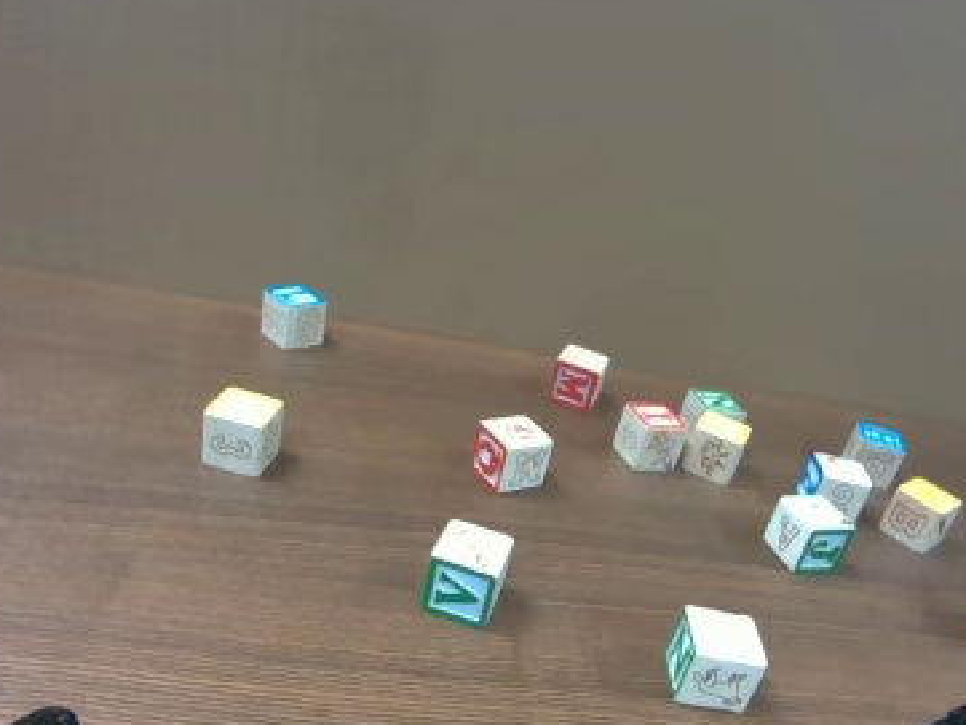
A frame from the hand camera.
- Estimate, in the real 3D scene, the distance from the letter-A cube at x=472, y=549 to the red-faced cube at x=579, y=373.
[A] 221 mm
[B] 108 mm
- A
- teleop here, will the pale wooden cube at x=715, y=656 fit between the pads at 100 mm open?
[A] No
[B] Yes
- B
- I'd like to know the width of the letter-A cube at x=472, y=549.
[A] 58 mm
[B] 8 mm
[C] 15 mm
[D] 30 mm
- D
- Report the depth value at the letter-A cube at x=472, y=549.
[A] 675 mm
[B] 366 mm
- B
